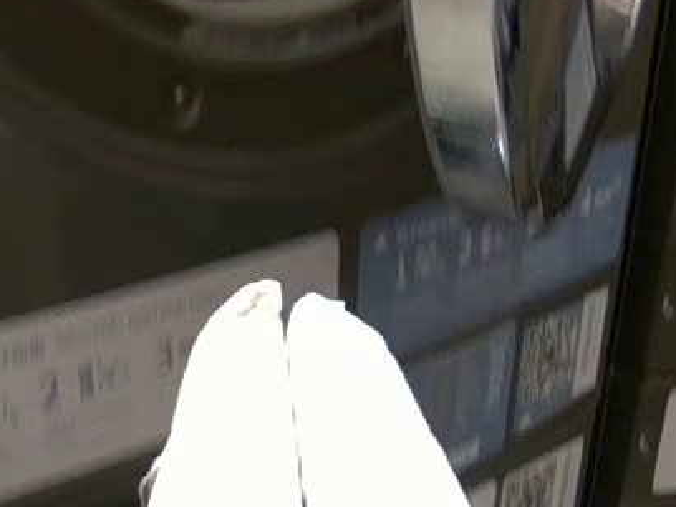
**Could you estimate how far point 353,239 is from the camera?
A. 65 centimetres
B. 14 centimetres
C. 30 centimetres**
A.

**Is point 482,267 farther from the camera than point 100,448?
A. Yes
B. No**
A.

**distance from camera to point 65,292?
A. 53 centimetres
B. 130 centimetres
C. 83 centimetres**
A.

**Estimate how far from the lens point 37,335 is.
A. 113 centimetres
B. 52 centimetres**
B.

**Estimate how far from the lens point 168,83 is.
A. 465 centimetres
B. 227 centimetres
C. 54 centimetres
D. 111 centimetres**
C.

